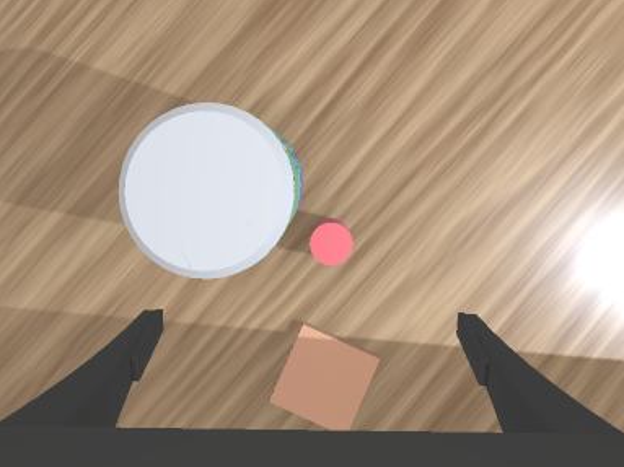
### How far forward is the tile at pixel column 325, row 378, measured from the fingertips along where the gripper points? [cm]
17.1 cm

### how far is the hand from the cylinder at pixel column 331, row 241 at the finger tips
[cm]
18.0 cm

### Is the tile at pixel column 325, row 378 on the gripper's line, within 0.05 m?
No

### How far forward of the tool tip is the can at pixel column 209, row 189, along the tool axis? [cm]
10.2 cm

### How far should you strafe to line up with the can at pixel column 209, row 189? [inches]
1.7 in left

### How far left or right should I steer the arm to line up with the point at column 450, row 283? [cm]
8.2 cm right

